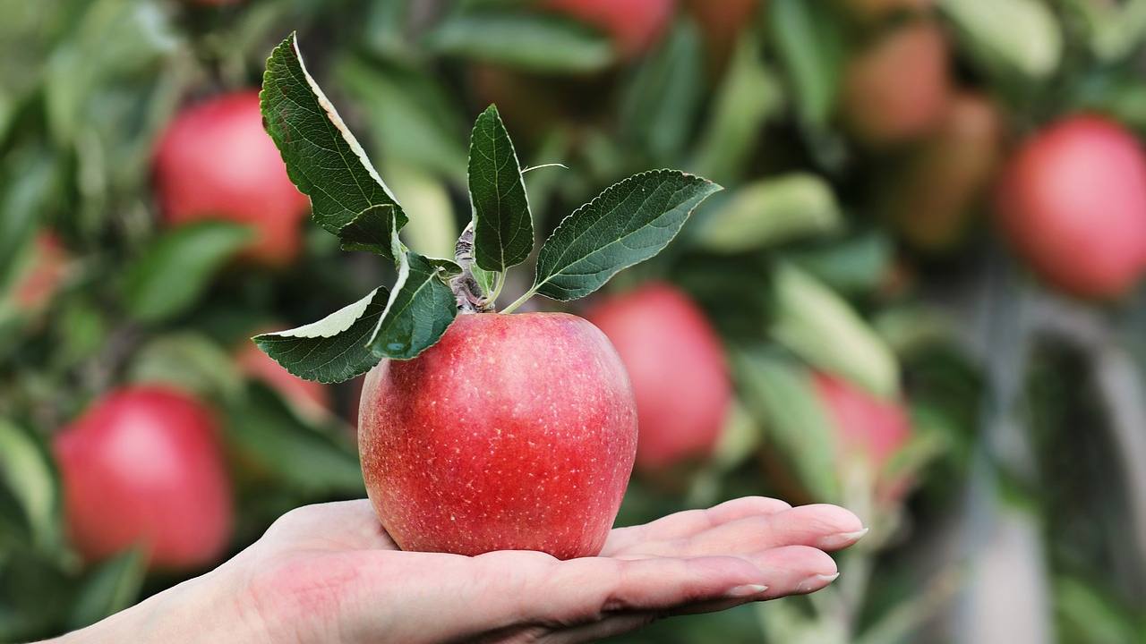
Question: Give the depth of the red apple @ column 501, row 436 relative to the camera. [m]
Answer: 0.528 metres

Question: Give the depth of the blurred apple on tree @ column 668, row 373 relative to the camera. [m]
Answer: 0.857 metres

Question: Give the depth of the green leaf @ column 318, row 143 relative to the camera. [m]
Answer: 0.510 metres

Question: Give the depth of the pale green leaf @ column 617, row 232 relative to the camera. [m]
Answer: 0.526 metres

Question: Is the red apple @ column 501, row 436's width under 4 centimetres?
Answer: no

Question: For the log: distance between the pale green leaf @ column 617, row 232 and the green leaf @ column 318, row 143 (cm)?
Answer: 8.3 centimetres

